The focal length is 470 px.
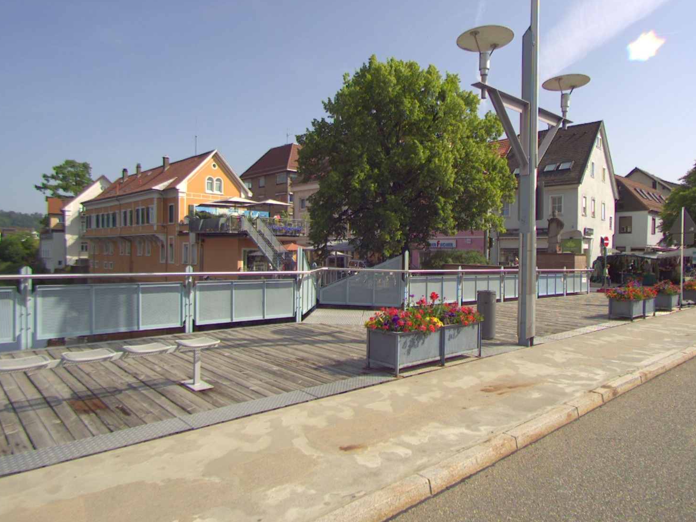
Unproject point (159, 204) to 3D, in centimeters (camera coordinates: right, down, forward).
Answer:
(-1895, -542, 4788)

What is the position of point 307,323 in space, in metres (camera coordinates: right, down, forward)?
(-0.79, 1.16, 9.20)

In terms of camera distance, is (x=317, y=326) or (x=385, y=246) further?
(x=385, y=246)

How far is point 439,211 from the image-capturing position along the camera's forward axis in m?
24.2

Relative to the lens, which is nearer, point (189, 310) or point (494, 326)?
point (189, 310)

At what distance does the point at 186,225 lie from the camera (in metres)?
45.0

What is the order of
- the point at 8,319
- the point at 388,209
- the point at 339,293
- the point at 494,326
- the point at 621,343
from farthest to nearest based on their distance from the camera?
1. the point at 388,209
2. the point at 339,293
3. the point at 494,326
4. the point at 621,343
5. the point at 8,319

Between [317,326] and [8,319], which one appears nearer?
[8,319]

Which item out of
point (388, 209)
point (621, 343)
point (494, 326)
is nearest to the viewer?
point (621, 343)

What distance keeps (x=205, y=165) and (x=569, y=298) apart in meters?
40.4

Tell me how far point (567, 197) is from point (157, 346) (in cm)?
4167

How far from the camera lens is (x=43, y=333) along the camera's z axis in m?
6.70

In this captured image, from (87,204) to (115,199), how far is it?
35.0 ft

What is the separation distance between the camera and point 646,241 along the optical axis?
45577 millimetres

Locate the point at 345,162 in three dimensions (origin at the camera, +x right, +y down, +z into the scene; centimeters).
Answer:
(-15, -531, 2632)

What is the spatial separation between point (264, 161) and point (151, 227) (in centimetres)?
3351

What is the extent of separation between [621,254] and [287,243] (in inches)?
1145

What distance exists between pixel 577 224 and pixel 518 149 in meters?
32.5

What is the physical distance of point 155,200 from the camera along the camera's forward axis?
47.7m

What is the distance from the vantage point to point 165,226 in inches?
1899

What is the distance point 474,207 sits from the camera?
25.2m

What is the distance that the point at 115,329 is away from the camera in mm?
7327

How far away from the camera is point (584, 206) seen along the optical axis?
3660 centimetres
